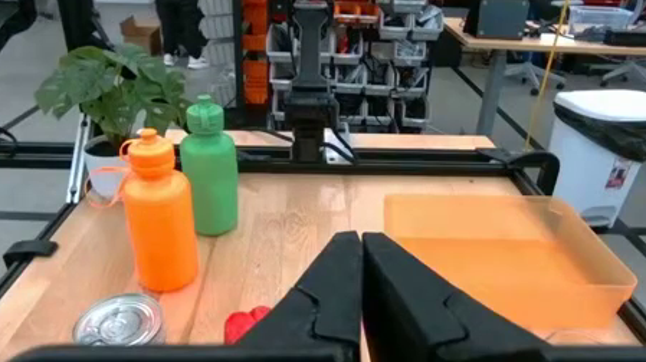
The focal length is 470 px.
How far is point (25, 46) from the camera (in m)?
4.564
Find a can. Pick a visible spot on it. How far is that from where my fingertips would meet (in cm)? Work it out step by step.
Where the fingertips would meet: at (358, 248), depth ≈ 10.9 cm
Can: at (123, 322), depth ≈ 46.5 cm
Ahead = object depth - fingertip depth = 46.5 - 10.9 = 35.6 cm
Right of the fingertips ≈ -20.2 cm
Down from the fingertips ≈ 13.6 cm
Distance = sqrt(ahead^2 + right^2 + down^2) = sqrt(35.6^2 + (-20.2)^2 + 13.6^2) = 43.1 cm
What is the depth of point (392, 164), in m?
0.841
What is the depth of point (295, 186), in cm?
80.0
